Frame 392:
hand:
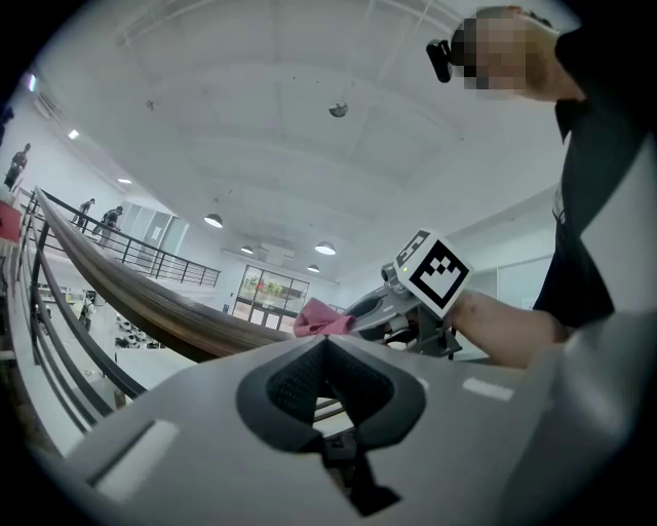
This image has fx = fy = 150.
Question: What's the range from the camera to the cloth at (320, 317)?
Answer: 0.7 feet

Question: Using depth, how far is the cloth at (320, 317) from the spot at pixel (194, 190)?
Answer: 16.9 feet

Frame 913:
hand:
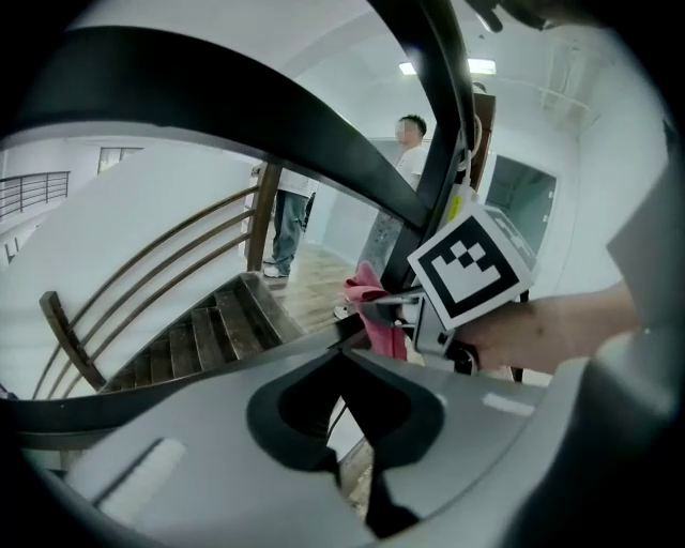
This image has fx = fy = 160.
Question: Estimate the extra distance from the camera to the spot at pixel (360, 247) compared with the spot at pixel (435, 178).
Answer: 8.1 feet

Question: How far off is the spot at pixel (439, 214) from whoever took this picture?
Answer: 0.7 feet

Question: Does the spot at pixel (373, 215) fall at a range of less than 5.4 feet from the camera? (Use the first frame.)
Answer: no

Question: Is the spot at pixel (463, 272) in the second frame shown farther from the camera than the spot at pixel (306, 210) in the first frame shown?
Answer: no

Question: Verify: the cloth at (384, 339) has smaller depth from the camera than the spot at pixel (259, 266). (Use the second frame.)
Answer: yes

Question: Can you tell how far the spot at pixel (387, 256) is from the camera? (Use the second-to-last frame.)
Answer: 9.4 feet

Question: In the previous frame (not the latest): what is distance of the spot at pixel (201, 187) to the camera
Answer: 11.2 feet

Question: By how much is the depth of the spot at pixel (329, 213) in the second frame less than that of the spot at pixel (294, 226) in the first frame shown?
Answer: 6.2 feet

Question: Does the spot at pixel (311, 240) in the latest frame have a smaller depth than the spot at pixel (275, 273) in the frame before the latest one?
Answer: yes

